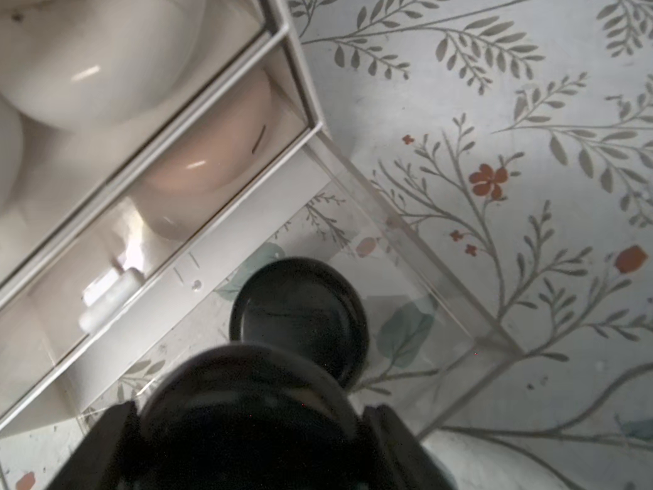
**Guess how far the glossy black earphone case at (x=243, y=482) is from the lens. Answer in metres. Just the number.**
0.082

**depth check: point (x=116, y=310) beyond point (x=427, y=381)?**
no

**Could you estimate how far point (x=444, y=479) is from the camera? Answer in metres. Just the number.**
0.080

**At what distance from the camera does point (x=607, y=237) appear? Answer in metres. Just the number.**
0.165

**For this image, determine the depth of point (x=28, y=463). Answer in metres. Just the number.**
0.180

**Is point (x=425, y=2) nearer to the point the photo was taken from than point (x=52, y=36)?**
no

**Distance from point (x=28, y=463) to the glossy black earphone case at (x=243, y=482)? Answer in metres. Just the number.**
0.160

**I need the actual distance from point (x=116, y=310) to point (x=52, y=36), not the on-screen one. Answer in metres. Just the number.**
0.068

